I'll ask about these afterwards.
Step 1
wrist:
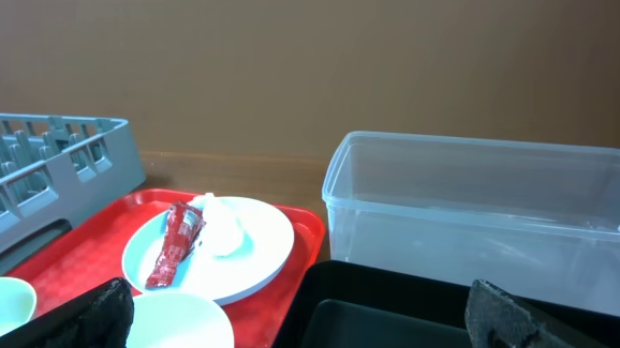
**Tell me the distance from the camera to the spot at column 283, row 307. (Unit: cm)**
~32.7 centimeters

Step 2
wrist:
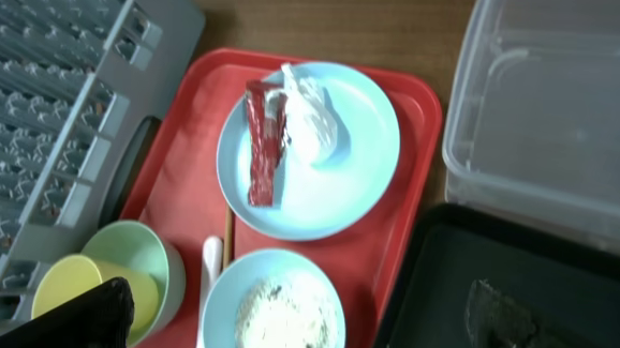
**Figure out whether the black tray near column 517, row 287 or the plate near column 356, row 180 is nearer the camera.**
The black tray

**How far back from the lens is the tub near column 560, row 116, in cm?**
~30.4 centimeters

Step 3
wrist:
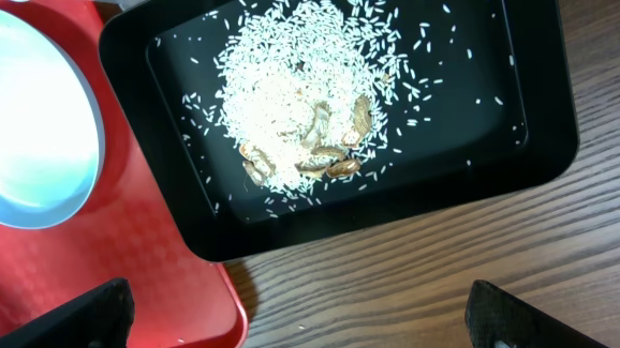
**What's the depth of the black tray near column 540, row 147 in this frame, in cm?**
~23.7 centimeters

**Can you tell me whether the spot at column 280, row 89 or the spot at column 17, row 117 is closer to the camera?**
The spot at column 280, row 89

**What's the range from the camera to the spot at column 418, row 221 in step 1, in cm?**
~28.6 centimeters

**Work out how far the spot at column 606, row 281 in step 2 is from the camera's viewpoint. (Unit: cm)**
~26.2 centimeters

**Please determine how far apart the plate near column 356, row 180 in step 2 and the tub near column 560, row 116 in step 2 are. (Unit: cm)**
~18.3 centimeters

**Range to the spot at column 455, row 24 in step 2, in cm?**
~36.0 centimeters

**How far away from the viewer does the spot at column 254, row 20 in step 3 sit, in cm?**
~24.3 centimeters

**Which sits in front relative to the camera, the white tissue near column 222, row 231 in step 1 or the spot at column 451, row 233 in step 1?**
The spot at column 451, row 233 in step 1

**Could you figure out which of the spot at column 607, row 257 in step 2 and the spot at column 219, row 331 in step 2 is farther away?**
The spot at column 219, row 331 in step 2

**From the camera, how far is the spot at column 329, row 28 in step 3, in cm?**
~23.8 centimeters

